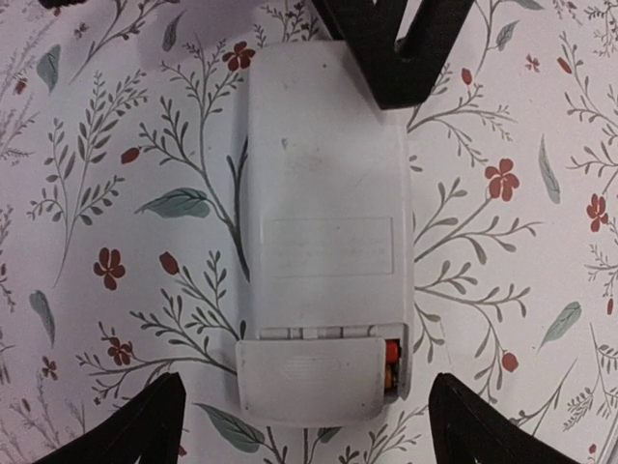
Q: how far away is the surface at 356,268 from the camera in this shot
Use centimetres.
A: ~10.1 centimetres
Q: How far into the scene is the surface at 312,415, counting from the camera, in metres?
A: ~0.099 metres
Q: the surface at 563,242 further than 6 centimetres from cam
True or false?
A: true
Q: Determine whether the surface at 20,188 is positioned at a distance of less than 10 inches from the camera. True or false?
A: true
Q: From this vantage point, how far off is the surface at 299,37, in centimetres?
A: ~12.6 centimetres
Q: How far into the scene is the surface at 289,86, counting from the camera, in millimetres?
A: ~104 millimetres
